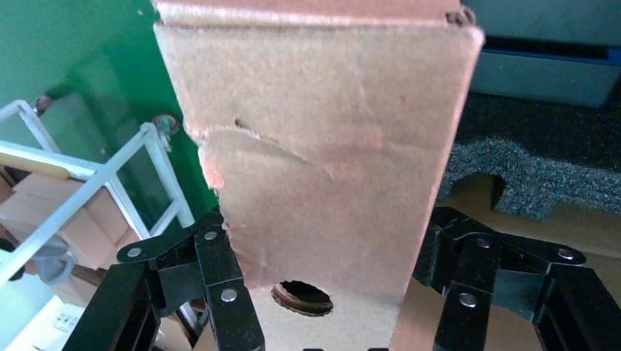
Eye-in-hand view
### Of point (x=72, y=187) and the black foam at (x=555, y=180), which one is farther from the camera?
Point (x=72, y=187) sits farther back.

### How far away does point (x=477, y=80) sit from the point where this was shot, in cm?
Maybe 35 centimetres.

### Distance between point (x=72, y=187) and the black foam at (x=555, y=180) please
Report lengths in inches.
I'd say 53 inches.

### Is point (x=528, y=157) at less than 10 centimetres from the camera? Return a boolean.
False

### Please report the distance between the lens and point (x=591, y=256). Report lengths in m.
Maybe 0.34 metres.

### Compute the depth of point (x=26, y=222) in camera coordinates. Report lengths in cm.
Close to 114 centimetres.

